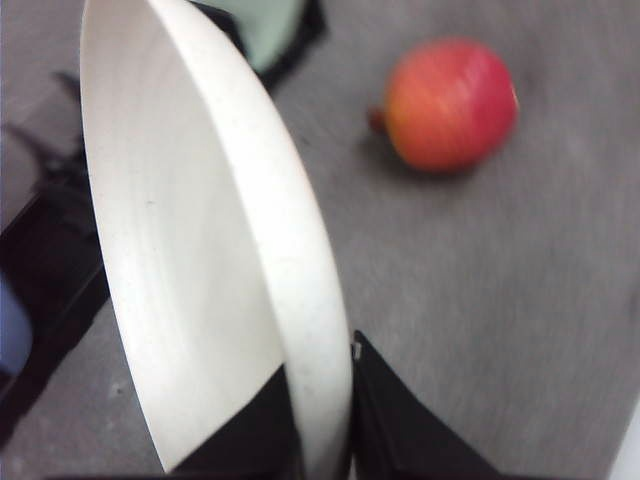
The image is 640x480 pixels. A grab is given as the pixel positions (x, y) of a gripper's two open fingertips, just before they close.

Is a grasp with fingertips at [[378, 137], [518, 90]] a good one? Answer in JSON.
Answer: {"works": true}

